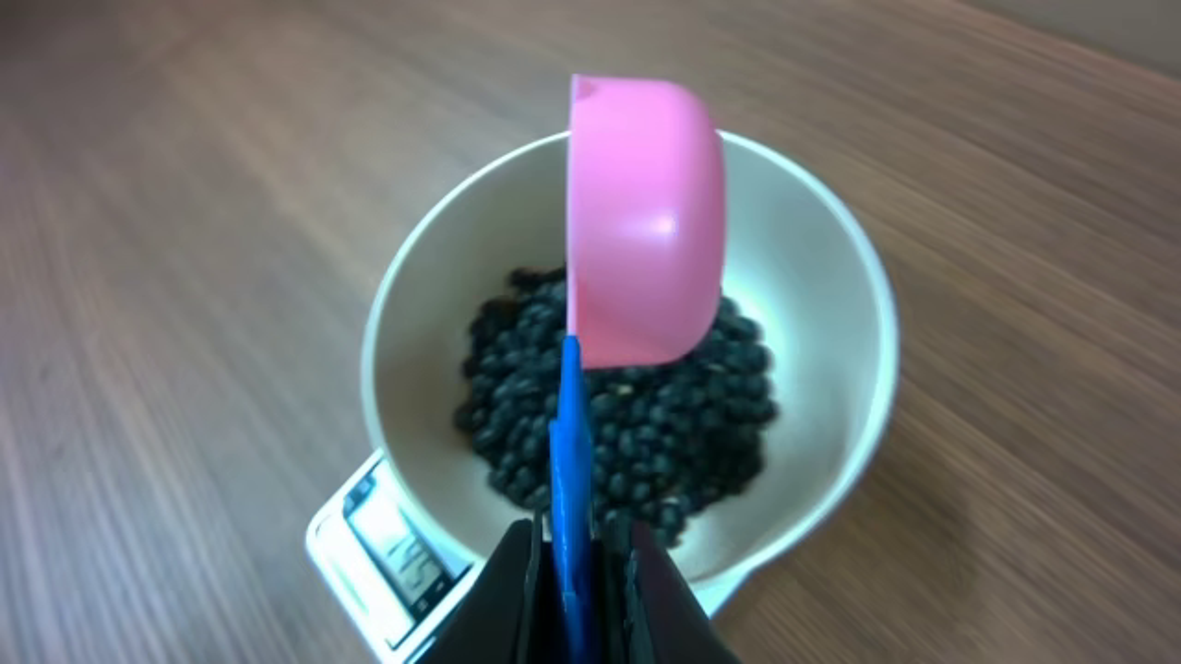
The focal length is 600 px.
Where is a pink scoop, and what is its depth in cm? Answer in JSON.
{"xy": [646, 176], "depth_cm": 12.9}
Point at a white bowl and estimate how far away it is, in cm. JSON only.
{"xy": [805, 284], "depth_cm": 21.8}
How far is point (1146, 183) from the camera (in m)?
0.286
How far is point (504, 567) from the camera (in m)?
0.075
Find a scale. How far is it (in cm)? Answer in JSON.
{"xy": [399, 581], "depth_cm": 25.1}
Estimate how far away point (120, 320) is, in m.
0.372
